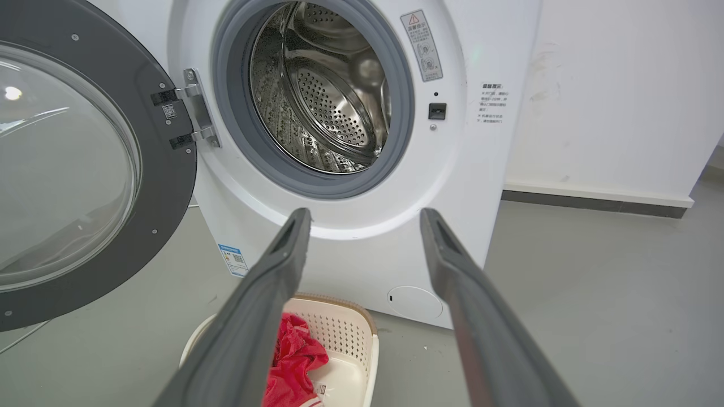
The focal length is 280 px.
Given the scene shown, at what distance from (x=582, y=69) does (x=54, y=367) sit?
151.1cm

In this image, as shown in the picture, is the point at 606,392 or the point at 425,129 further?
the point at 606,392

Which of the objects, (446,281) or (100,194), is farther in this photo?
(100,194)

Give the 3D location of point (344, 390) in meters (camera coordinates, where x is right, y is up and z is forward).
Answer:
(-0.026, -0.362, 0.527)

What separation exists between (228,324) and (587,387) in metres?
0.709

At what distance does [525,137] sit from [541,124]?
56mm

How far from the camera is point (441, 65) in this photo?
1.125ft

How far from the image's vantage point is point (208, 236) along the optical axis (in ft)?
3.171

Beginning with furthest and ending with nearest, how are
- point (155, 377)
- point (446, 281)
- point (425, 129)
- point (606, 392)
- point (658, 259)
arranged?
point (658, 259) → point (155, 377) → point (606, 392) → point (425, 129) → point (446, 281)

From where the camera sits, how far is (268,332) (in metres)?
0.072

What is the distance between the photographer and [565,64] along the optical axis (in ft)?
2.453

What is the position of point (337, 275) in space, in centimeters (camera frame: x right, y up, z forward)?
(-4.6, -16.0, 60.4)

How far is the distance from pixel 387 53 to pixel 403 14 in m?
0.046

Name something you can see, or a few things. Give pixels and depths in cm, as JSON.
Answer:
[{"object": "white wall", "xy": [611, 85], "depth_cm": 73.6}]

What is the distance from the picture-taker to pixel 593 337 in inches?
22.68

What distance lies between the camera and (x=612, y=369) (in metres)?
0.518

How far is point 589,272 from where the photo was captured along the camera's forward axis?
2.350 ft

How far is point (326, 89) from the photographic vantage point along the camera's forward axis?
2.579 feet
